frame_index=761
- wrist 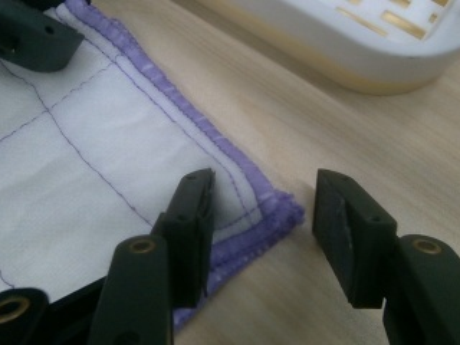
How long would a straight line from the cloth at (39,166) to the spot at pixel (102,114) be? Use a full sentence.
The straight-line distance between the cloth at (39,166) and the spot at pixel (102,114) is 2.7 centimetres.
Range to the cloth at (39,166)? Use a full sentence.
Looking through the camera, the cloth at (39,166) is about 10.6 centimetres away.
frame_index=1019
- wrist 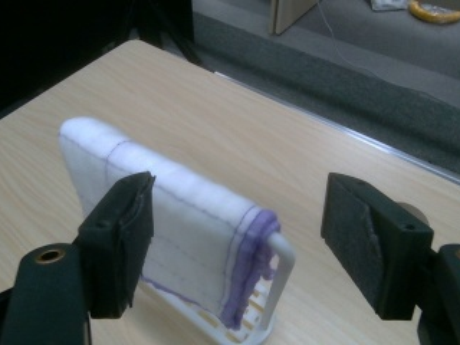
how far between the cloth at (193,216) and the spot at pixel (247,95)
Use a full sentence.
The real-world distance between the cloth at (193,216) and the spot at pixel (247,95) is approximately 37.1 centimetres.
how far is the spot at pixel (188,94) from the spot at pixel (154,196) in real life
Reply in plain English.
Straight-line distance, the spot at pixel (154,196) to the spot at pixel (188,94): 36.5 centimetres.
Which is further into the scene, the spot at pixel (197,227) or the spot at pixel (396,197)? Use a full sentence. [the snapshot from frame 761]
Between the spot at pixel (396,197) and the spot at pixel (197,227), the one that lies farther from the camera is the spot at pixel (396,197).
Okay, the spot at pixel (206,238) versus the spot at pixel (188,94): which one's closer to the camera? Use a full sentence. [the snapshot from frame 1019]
In the depth comparison of the spot at pixel (206,238) and the spot at pixel (188,94), the closer one is the spot at pixel (206,238).
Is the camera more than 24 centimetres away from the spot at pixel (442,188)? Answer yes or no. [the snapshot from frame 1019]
Yes
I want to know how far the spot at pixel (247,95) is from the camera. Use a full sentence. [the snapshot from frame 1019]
The estimated depth of the spot at pixel (247,95) from the camera is 49.0 centimetres.
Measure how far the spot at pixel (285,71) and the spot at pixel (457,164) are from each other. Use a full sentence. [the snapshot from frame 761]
The segment joining the spot at pixel (285,71) and the spot at pixel (457,164) has a length of 7.5 centimetres.
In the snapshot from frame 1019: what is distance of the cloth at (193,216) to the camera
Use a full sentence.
In camera coordinates, the cloth at (193,216) has a depth of 15.0 centimetres.
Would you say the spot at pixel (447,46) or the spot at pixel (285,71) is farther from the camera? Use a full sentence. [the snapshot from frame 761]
Measured from the camera, the farther of the spot at pixel (447,46) and the spot at pixel (285,71) is the spot at pixel (285,71).
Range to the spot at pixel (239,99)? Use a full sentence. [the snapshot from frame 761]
From the lens, the spot at pixel (239,99) is about 12.7 centimetres away.
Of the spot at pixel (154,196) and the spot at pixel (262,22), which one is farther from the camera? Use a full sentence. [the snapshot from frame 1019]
Between the spot at pixel (262,22) and the spot at pixel (154,196), the object deeper in the scene is the spot at pixel (262,22).
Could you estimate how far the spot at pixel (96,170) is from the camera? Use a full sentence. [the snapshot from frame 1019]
From where the picture was taken, the spot at pixel (96,170) is about 17.0 centimetres away.
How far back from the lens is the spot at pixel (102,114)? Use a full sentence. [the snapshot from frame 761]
In camera coordinates, the spot at pixel (102,114) has a depth of 11.2 centimetres.
